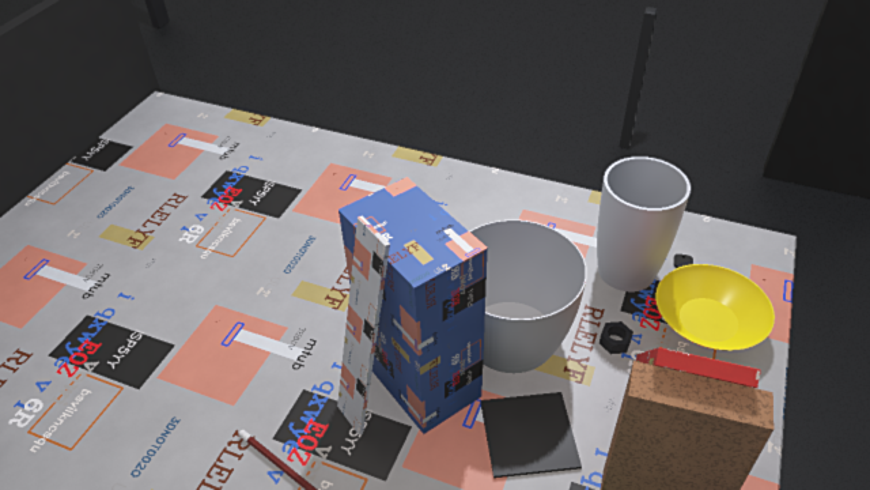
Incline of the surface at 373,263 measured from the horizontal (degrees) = 78 degrees
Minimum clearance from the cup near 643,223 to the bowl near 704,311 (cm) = 1.1 cm
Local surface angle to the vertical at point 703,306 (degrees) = 90 degrees
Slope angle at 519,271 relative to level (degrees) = 77 degrees
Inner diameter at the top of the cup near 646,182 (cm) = 8.7 cm
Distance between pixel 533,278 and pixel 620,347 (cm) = 12.4 cm
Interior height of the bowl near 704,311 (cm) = 2.6 cm
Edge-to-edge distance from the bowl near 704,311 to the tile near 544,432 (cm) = 14.2 cm
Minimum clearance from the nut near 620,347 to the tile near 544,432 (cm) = 8.0 cm
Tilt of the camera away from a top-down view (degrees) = 46 degrees
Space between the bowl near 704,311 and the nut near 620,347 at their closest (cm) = 3.6 cm
